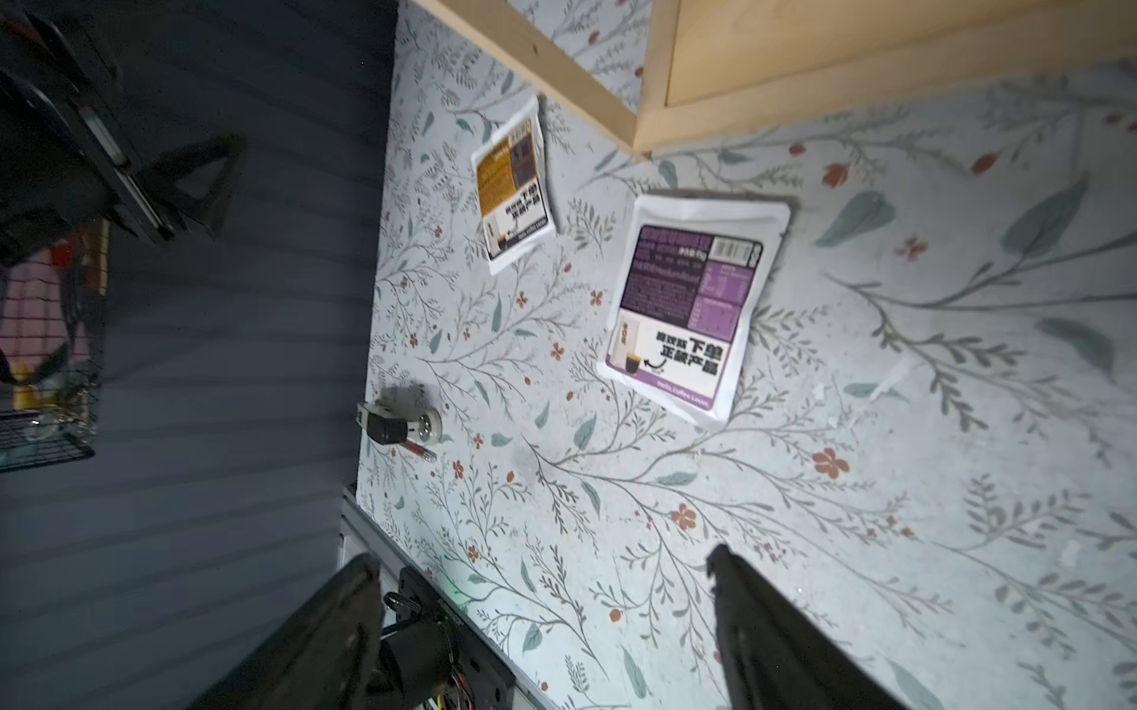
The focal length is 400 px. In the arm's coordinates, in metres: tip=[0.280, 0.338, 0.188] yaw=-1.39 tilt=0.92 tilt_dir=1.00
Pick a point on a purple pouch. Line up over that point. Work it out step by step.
Purple pouch: pixel (689, 294)
Going straight down, the gripper lands at: (772, 474)
Offset right in the image ≈ -0.037 m
Offset up in the image ≈ 0.097 m
Image right, in the arm's axes = (cos(yaw), sin(yaw)) = (cos(-1.39), sin(-1.39)) = (0.180, -0.984)
Image up, in the arm's axes = (-sin(yaw), cos(yaw)) = (0.984, 0.180)
Move = offset right · image right + offset up · image up = -0.037 · (0.180, -0.984) + 0.097 · (0.984, 0.180) = (0.089, 0.054) m
Goal = tip + move = (0.280, 0.338) + (0.089, 0.054) = (0.369, 0.392) m
Length of the move = √(0.089² + 0.054²) = 0.104 m
Lined up already (within 0.02 m)? 0.104 ≥ 0.02, so no
